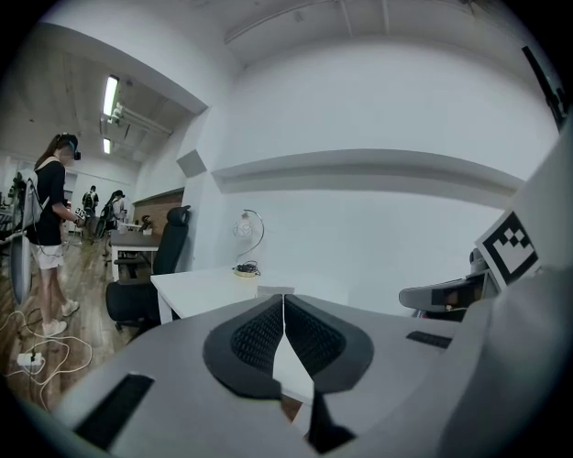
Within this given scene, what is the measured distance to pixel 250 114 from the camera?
2.912 feet

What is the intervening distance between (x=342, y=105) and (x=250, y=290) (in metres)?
1.08

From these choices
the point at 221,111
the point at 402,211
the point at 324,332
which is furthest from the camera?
the point at 221,111

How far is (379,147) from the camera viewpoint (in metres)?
0.51

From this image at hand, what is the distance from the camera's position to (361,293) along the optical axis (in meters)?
0.63

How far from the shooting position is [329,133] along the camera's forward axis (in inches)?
24.16

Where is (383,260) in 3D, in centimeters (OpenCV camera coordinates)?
(48.5, 15.9, 60.2)

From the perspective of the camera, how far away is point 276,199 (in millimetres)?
893

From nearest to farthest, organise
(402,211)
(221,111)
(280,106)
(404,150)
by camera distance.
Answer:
1. (404,150)
2. (402,211)
3. (280,106)
4. (221,111)

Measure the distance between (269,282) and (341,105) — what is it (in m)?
1.08

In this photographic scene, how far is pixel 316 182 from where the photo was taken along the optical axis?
0.79 m

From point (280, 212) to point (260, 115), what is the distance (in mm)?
743

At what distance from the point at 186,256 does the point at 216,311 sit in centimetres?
122.5

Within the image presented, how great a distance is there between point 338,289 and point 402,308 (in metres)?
0.36

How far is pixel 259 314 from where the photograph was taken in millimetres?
76

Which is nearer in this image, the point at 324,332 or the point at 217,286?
the point at 324,332

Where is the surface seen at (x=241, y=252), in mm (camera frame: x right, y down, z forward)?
(-331, 173, 984)

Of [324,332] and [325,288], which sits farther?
[325,288]

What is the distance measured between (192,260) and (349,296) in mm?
1111

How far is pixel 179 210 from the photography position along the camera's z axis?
87.8 centimetres

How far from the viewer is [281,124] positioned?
748 millimetres

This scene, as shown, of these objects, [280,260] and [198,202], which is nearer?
[280,260]

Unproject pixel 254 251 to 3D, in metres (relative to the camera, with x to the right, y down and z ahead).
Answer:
(-0.222, 0.156, 0.935)
